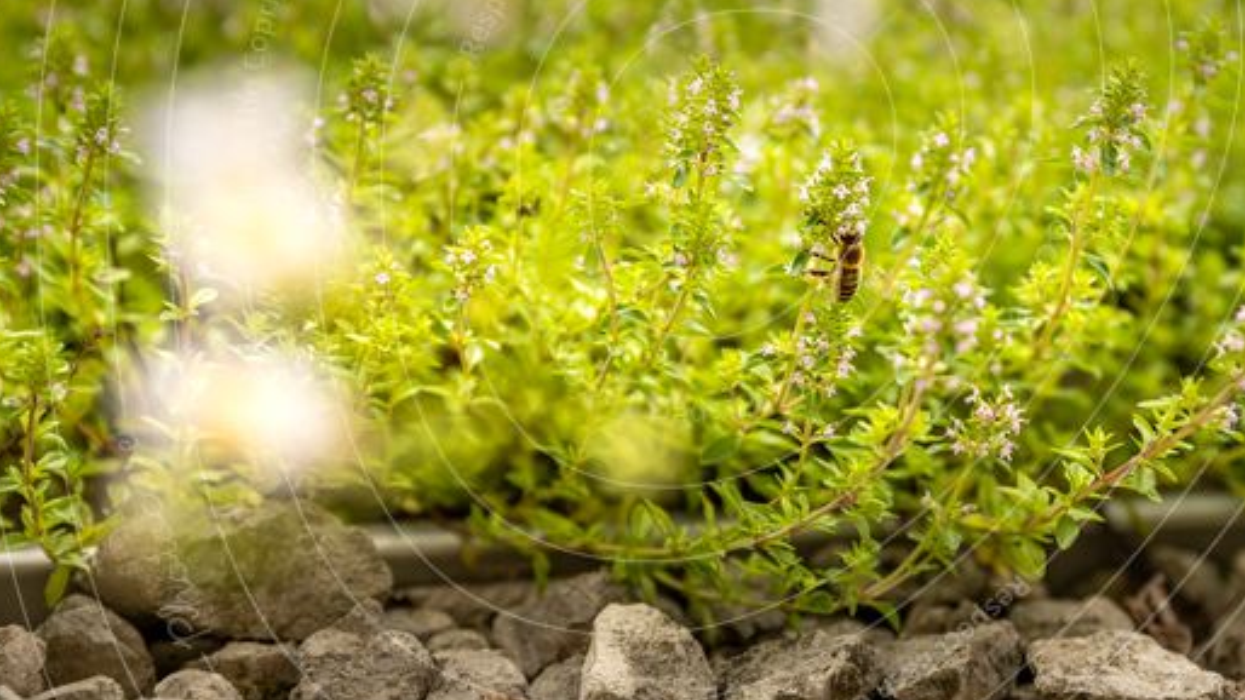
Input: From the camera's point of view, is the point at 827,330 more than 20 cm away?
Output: Yes.
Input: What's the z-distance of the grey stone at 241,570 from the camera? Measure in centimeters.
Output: I'd estimate 45.1 cm.
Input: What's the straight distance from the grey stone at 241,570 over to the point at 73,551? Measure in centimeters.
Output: Roughly 2.8 cm.
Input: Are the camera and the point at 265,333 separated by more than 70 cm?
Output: No.
